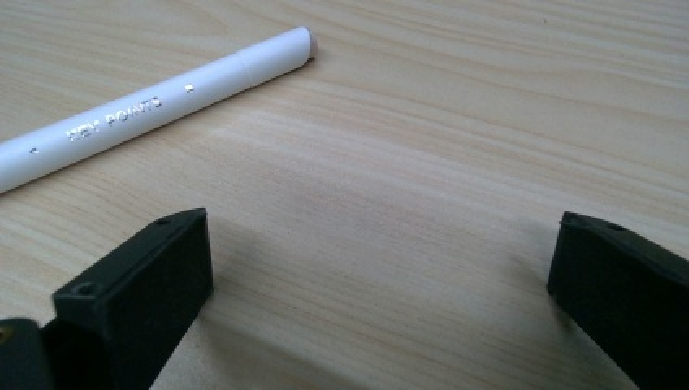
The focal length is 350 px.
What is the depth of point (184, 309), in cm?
7.0
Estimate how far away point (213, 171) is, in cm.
11.4
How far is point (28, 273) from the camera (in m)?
0.099
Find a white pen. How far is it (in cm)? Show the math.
Location: (70, 140)
Opposite edges: (145, 87), (160, 123)
Size in pixels = √((160 − 145)² + (123 − 87)²) = 39 px
True size ≈ 1.2 cm
Distance from the camera = focal length × true size / size in pixels = 350 × 1.2 / 39 = 10.8 cm
